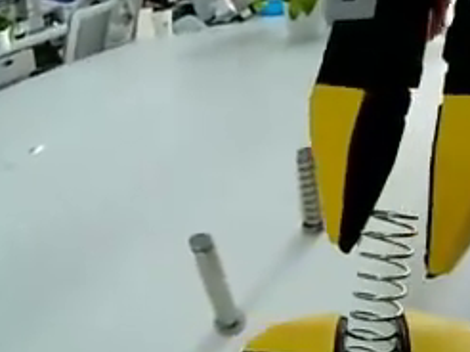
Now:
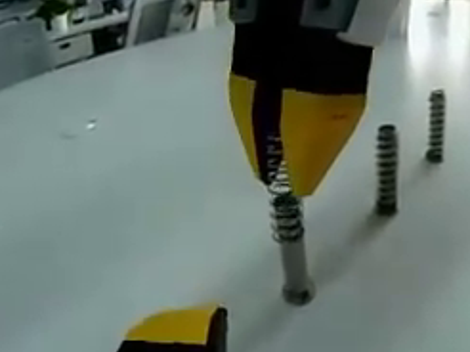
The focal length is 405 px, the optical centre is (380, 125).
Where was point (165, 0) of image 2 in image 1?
[103, 11]
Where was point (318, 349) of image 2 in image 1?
out of view
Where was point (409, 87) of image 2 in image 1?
hidden
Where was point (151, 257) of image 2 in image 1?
[92, 292]
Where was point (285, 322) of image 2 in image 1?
out of view
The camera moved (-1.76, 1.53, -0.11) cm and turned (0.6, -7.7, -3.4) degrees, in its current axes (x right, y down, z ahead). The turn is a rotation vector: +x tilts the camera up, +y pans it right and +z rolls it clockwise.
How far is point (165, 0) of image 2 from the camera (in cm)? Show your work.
In image 1: (103, 11)
Lens distortion: too large to triangulate
Depth by eye ≈ 128.6 cm
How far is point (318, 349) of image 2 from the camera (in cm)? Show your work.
In image 1: out of view, so can't triangulate
Depth by eye ≈ 16.2 cm
